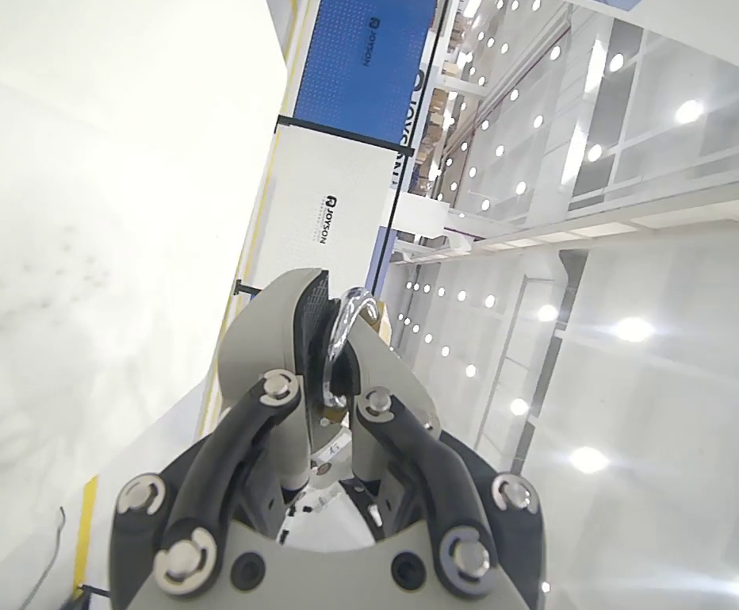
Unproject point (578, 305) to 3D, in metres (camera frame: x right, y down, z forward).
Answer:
(4.908, 0.020, 9.227)

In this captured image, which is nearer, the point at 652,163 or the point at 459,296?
the point at 652,163

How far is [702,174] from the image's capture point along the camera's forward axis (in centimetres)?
645.7

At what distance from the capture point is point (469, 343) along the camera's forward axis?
11014 millimetres

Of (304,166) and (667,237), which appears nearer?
(304,166)

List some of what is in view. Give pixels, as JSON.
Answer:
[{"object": "shackle", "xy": [341, 334]}]

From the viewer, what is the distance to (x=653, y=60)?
7072mm

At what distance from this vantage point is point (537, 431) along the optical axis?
901.6 cm

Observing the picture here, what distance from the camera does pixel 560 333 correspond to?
9130 mm

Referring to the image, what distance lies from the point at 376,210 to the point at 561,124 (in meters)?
7.779

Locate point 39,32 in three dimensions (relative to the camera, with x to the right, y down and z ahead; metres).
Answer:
(-0.175, -0.145, 0.176)

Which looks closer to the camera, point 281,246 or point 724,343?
point 281,246

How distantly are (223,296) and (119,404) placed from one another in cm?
30.9

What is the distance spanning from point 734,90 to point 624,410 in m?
5.851

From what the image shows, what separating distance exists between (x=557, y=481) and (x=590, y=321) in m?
3.583

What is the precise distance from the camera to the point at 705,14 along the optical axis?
2.875 m

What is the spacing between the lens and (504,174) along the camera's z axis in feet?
35.094

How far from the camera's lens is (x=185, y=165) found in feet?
1.259
